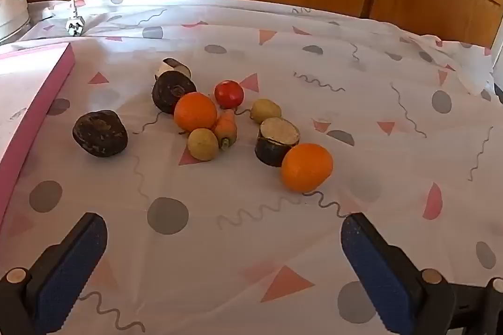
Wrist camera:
If a laser pointer's dot moved from the red tomato at <228, 93> to the large orange at <306, 165> on a screen displaying this picture, would it travel right or left? Right
Of the red tomato at <228, 93> or the large orange at <306, 165>, which would a right-moving sweep hit last? The large orange
If this image were a map with north pointing up, which of the large orange at <306, 165> or the red tomato at <228, 93> would lie further north? The red tomato
